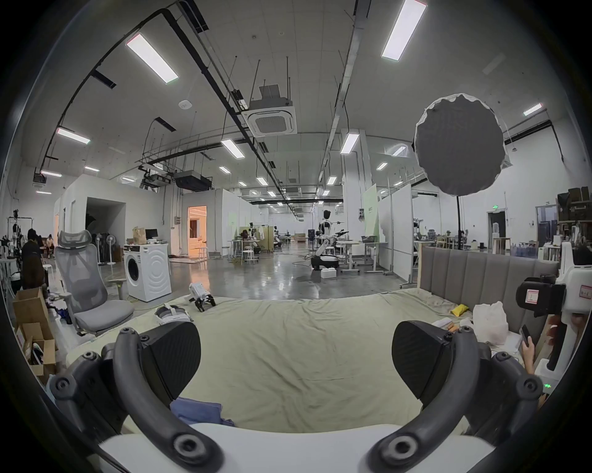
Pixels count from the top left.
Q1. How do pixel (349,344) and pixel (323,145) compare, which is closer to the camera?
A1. pixel (349,344)

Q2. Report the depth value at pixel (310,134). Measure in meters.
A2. about 6.31 meters

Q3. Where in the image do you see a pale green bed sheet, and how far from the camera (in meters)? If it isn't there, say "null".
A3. (295,345), 0.67 meters

